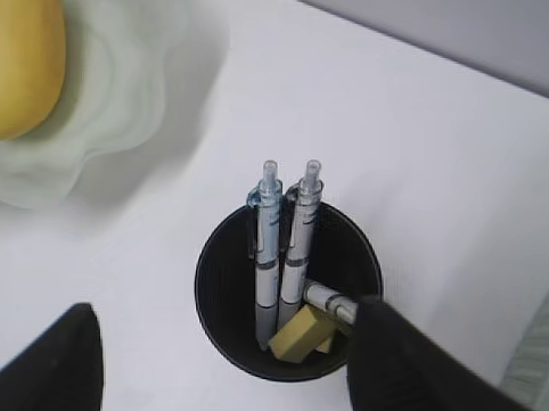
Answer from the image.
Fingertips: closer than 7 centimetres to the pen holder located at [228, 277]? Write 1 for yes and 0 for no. 0
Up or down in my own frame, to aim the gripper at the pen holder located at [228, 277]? down
